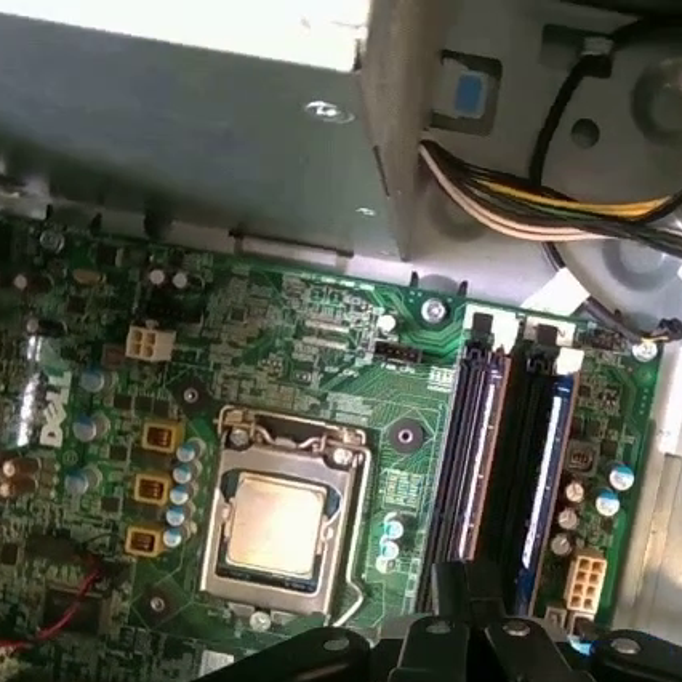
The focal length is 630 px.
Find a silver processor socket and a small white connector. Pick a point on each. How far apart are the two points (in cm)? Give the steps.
Silver processor socket: at (282, 525), depth ≈ 21.3 cm
Small white connector: at (588, 578), depth ≈ 20.7 cm
Offset in the image plane ≈ 10.3 cm
Depth offset = 21.3 - 20.7 = 0.6 cm
Distance = √(offset in the image plane² + depth offset²) = √(10.3² + 0.6²) = 10.3 cm
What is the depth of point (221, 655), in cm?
22.3
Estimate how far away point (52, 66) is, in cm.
8.6
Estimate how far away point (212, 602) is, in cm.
22.1
